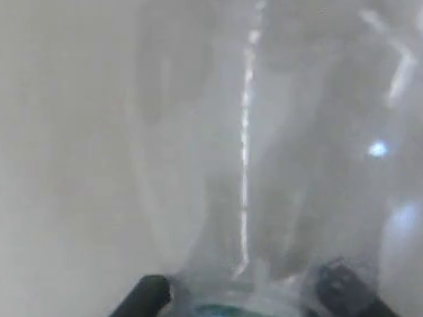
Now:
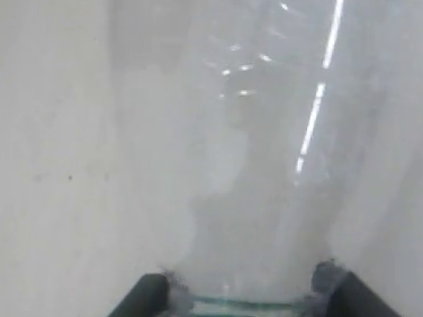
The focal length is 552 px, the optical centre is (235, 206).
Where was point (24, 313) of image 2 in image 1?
out of view
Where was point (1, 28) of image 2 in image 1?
out of view
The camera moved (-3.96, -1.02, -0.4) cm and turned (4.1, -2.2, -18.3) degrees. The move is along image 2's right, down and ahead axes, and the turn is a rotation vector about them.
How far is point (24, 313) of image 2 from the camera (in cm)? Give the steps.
Match in image 1: out of view, so can't triangulate
Estimated depth ≈ 17.6 cm
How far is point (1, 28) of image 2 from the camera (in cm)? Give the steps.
Match in image 1: out of view, so can't triangulate
Estimated depth ≈ 18.6 cm
